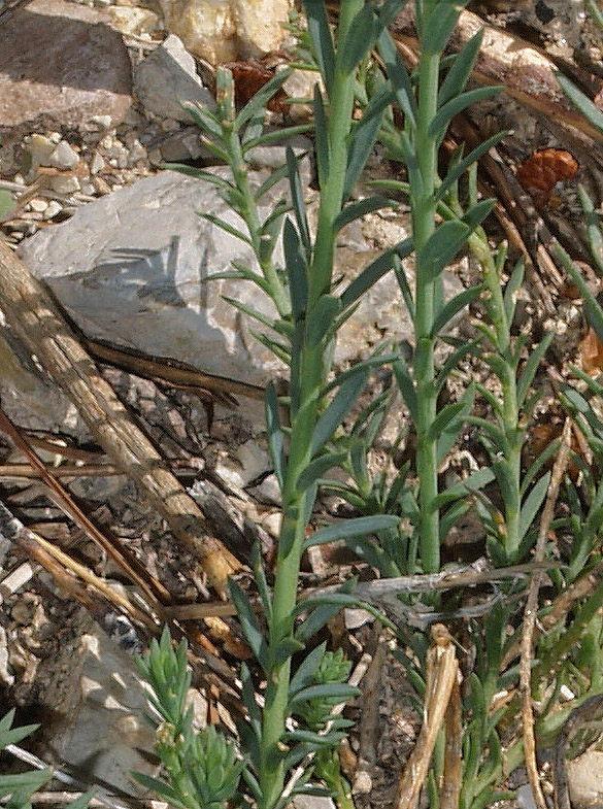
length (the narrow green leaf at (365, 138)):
0.7 inches.
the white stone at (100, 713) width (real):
0.8 inches.
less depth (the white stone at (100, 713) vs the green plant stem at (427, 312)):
The green plant stem.
